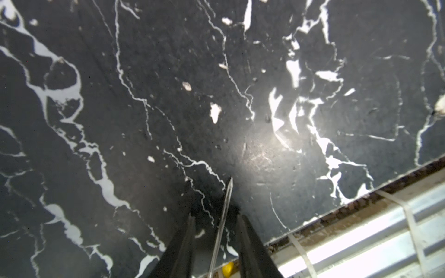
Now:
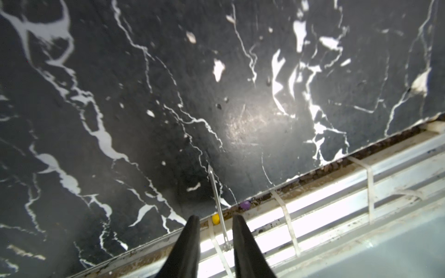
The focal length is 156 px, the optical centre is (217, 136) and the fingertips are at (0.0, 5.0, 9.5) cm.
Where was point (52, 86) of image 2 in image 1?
[64, 140]
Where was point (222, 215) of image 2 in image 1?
[233, 267]
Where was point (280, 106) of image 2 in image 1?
[283, 142]
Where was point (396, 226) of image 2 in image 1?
out of view
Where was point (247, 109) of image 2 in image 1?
[248, 148]
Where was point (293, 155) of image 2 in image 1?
[307, 194]
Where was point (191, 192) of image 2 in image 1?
[196, 241]
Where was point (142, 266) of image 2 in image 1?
out of view
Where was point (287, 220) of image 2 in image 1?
[311, 273]
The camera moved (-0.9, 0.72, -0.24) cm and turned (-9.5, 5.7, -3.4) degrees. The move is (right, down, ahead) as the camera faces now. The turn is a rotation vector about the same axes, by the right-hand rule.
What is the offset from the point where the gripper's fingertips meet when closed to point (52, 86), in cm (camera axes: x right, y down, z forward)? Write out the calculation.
Same point in image 1: (64, 140)
Lens distortion: small
Without the rotation = (64, 140) rotated by (9.5, -5.7, 3.4) degrees = (28, 102)
Disparity in x = 28 - 52 = -24 px
Pixels from centre = 28 - 217 = -189 px
Depth = (focal length · move right - pixels from centre · move ahead) / disparity = (156 · (-0.9) - (-189) · (-0.24)) / (-24) = (-140.4 - 45.36) / (-24) = -185.76 / (-24) = 7.7 cm
Right of the camera ≈ -8.2 cm
Down from the camera ≈ -2.3 cm
Offset = (right, down, depth) - fingertips = (-8.2, -2.3, 7.7) - (0.0, 5.0, 9.5) = (-8.2, -7.3, -1.8) cm
Between the fingers? no
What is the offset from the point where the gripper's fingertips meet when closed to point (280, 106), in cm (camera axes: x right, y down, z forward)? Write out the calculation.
Same point in image 1: (283, 142)
Lens distortion: small
Without the rotation = (283, 142) rotated by (9.5, -5.7, 3.4) degrees = (266, 120)
Disparity in x = 266 - 280 = -14 px
Pixels from centre = 266 - 217 = 49 px
Depth = (focal length · move right - pixels from centre · move ahead) / disparity = (156 · (-0.9) - 49 · (-0.24)) / (-14) = (-140.4 - (-11.76)) / (-14) = -128.64 / (-14) = 9.2 cm
Right of the camera ≈ 3.7 cm
Down from the camera ≈ -1.6 cm
Offset = (right, down, depth) - fingertips = (3.7, -1.6, 9.2) - (0.0, 5.0, 9.5) = (3.7, -6.6, -0.3) cm
Between the fingers? no
